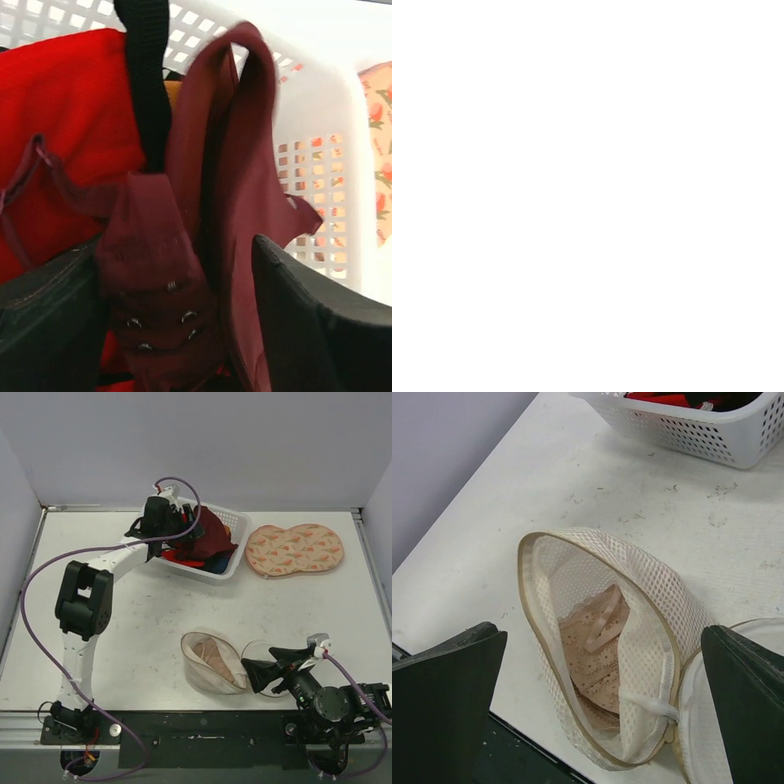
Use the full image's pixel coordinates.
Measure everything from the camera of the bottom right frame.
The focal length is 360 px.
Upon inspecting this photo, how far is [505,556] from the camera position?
569 millimetres

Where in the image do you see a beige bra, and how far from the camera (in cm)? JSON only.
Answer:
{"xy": [601, 651], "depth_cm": 34.0}

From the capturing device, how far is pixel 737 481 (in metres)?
0.42

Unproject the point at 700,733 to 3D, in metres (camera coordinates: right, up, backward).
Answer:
(0.078, -0.100, -0.239)

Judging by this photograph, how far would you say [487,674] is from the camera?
0.434 ft

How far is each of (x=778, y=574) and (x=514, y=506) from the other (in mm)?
463

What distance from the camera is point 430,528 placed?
75.7 centimetres

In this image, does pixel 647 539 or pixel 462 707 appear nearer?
pixel 462 707

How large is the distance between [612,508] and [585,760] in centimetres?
32.9

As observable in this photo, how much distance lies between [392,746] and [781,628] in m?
0.27

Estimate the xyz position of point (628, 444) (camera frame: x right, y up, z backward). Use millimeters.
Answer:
(67, 237, -577)

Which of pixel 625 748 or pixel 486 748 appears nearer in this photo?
pixel 625 748

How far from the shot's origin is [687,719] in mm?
241

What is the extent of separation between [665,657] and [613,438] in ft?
1.52

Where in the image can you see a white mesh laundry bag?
[649,613]

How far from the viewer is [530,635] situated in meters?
0.45

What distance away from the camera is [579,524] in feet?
1.71

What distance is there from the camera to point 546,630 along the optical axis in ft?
0.94

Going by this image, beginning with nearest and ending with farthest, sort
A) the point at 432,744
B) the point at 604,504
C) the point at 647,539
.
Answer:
1. the point at 432,744
2. the point at 647,539
3. the point at 604,504
